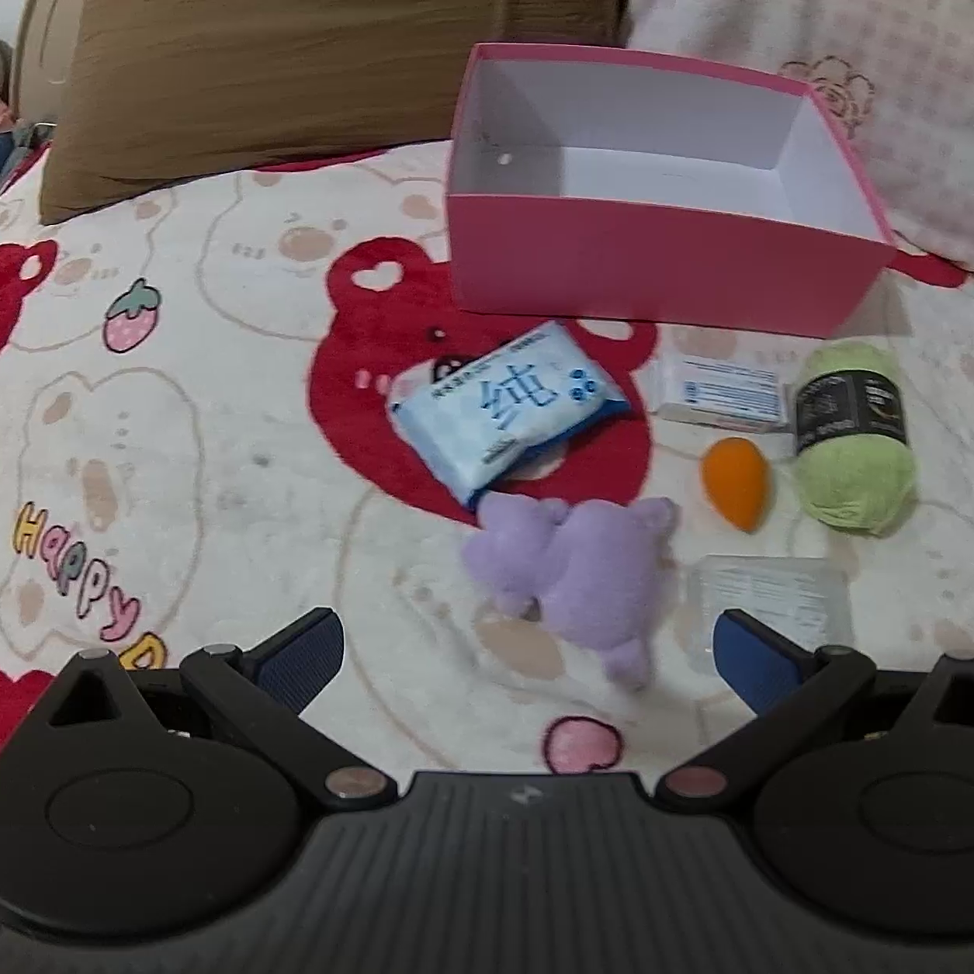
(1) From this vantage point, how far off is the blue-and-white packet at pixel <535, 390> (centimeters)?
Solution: I'd estimate 34.0 cm.
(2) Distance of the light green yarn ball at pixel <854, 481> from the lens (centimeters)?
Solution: The depth is 28.7 cm.
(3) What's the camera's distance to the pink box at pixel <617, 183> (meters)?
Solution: Estimated at 0.441 m.
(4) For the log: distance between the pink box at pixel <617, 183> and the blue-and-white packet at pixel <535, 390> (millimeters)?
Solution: 233 mm
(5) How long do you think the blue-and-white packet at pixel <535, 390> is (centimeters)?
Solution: About 11.8 cm.
